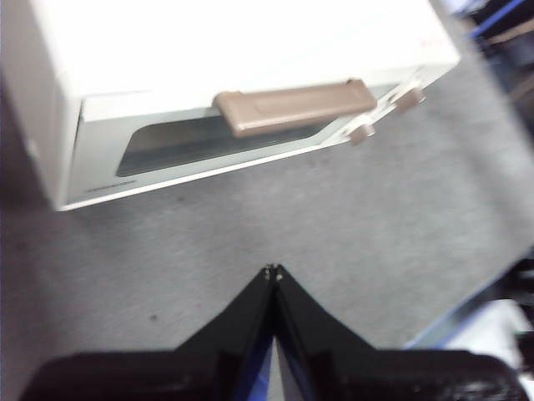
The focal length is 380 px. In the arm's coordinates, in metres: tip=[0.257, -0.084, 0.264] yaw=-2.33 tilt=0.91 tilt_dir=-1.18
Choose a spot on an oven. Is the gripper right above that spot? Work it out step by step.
Oven: at (209, 51)
Where the gripper would land: (136, 351)
Gap right in the image ≈ -0.017 m (as if seen from straight overhead; perspective puts the point's pixel right of the landing spot)
Gap up in the image ≈ 0.145 m
Image right, in the arm's axes = (cos(yaw), sin(yaw)) = (cos(-2.33), sin(-2.33)) = (-0.688, -0.725)
Image up, in the arm's axes = (-sin(yaw), cos(yaw)) = (0.725, -0.688)
Move = gap right · image right + gap up · image up = -0.017 · (-0.688, -0.725) + 0.145 · (0.725, -0.688) = (0.117, -0.087) m
New position = tip + move = (0.257, -0.084) + (0.117, -0.087) = (0.374, -0.171) m
Distance to move = √(0.117² + (-0.087)²) = 0.146 m
Lined up (within 0.02 m)? 0.146 ≥ 0.02, so no
